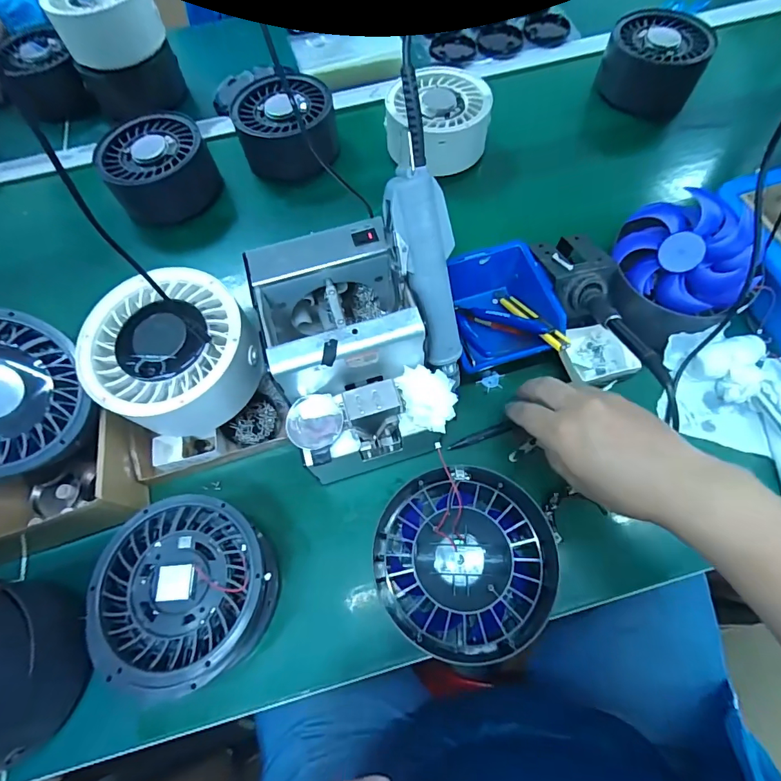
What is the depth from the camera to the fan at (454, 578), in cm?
36.4
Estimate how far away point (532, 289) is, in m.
0.44
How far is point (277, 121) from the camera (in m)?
0.58
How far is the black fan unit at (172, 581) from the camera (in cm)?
36.9
